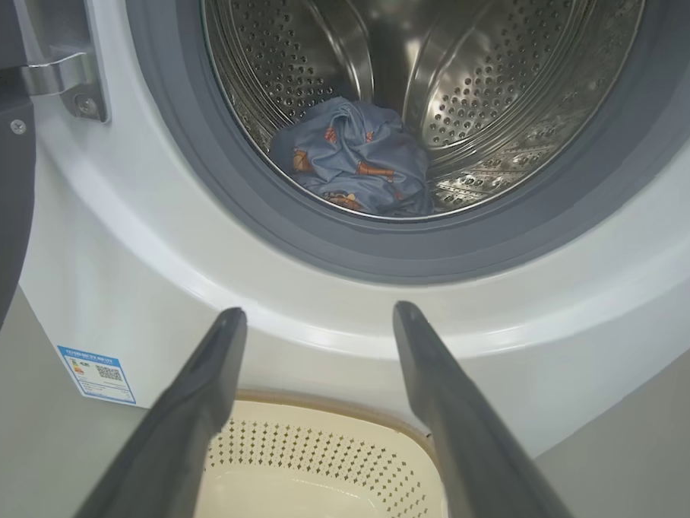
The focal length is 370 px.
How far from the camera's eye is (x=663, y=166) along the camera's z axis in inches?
9.18

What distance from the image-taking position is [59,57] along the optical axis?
18.8 cm

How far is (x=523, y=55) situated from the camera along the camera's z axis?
484mm

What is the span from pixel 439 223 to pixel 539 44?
0.33 m

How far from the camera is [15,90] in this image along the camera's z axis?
0.563 ft

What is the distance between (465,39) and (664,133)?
324mm

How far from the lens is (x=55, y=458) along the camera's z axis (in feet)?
1.34

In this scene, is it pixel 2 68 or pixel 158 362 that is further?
pixel 158 362

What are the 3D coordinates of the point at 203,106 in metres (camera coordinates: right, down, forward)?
(-0.090, -0.097, 0.230)

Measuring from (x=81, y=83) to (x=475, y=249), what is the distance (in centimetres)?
27.9

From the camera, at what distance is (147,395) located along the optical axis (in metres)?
0.42

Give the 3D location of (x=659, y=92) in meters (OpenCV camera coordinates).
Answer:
(0.184, -0.097, 0.213)

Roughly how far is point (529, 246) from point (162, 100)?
267 mm

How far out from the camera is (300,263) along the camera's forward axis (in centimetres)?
30.3

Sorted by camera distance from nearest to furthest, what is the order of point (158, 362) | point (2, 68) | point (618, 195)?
point (2, 68) < point (618, 195) < point (158, 362)

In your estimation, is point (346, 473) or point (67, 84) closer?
point (67, 84)

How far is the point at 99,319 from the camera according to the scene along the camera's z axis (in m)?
0.33

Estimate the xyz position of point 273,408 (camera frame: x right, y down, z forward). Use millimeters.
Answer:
(-73, 154, 383)

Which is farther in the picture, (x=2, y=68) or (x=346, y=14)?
(x=346, y=14)

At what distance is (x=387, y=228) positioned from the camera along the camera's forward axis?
32.8 centimetres

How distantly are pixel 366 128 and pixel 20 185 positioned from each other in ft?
0.92

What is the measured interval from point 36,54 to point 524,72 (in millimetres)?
536

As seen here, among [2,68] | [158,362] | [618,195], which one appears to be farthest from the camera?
[158,362]
